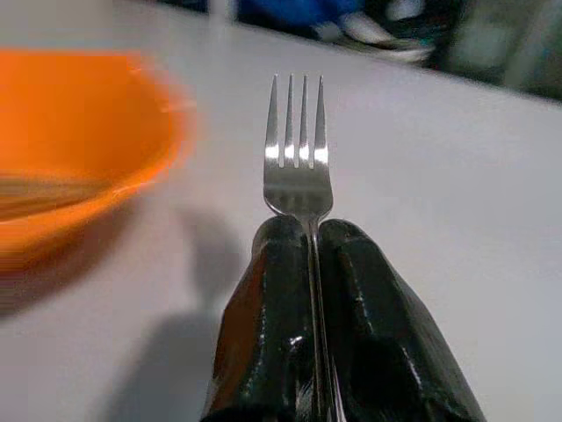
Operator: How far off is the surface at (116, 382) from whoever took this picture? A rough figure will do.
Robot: Around 0.12 m.
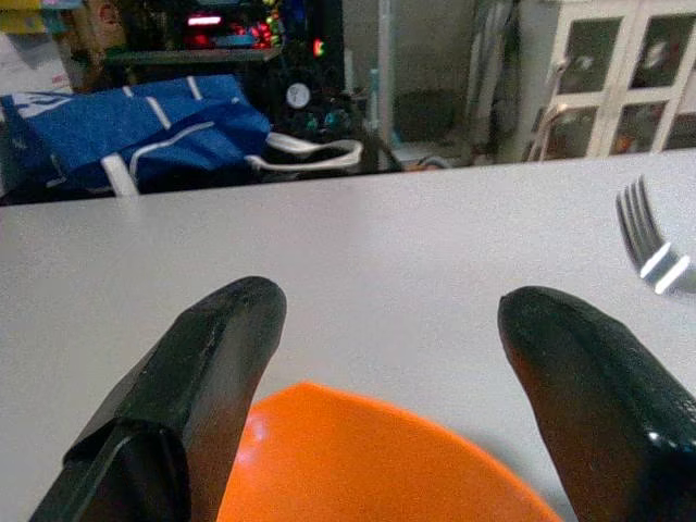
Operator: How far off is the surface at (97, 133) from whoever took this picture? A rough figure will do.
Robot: Around 0.59 m.
